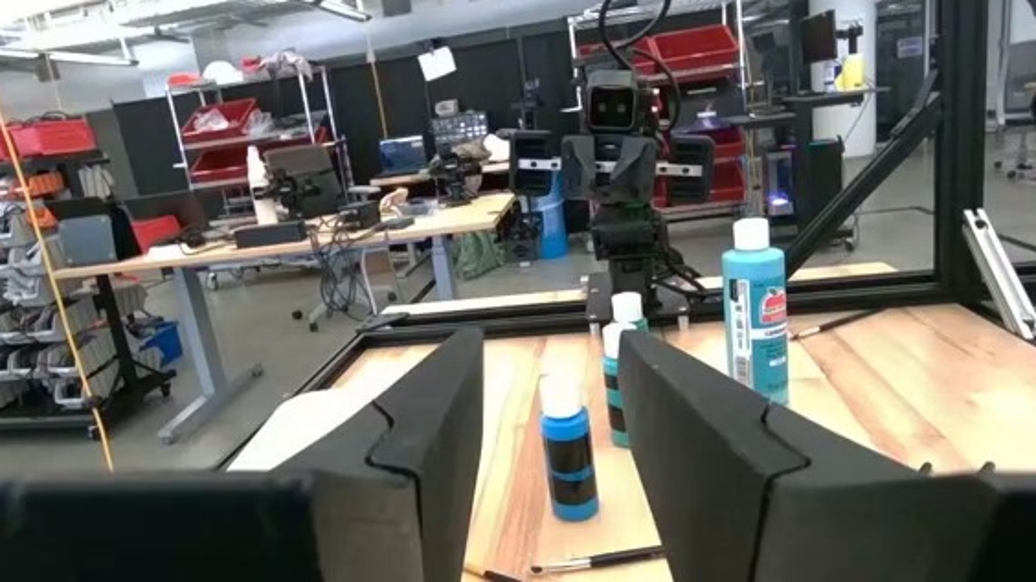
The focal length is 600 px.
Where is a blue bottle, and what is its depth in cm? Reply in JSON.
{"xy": [755, 261], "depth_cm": 44.1}
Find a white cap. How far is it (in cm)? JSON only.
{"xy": [755, 224], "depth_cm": 44.8}
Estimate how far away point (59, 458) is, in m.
2.48
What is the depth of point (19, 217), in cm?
240.5
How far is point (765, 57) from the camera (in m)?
4.37
